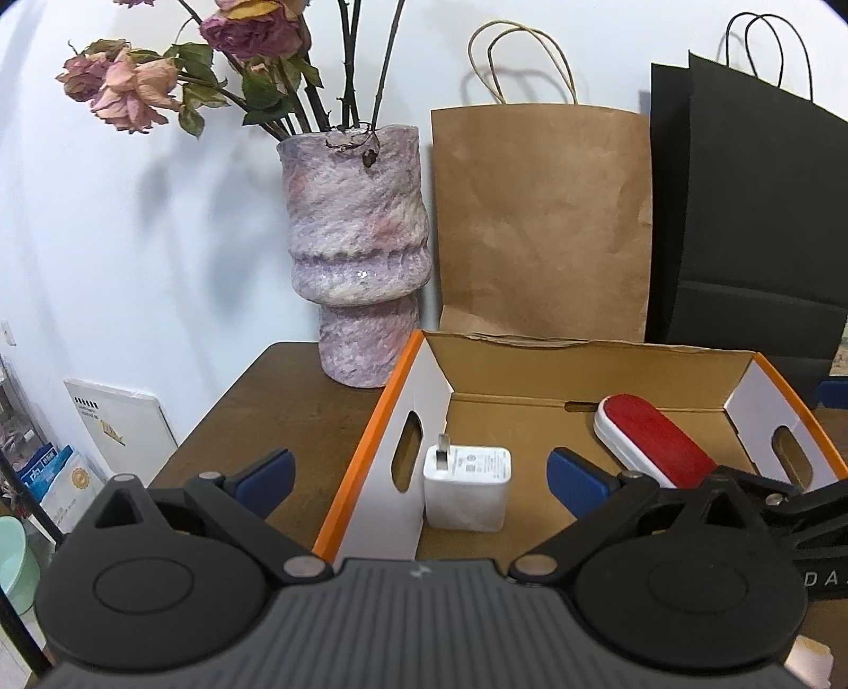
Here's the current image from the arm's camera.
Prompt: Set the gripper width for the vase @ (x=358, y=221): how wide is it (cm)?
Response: ~12.1 cm

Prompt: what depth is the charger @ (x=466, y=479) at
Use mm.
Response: ~212 mm

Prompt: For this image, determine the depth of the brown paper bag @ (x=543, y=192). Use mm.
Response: ~312 mm

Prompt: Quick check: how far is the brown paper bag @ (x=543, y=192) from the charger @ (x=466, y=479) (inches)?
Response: ~9.7 in

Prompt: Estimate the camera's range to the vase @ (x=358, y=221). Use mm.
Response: ~292 mm

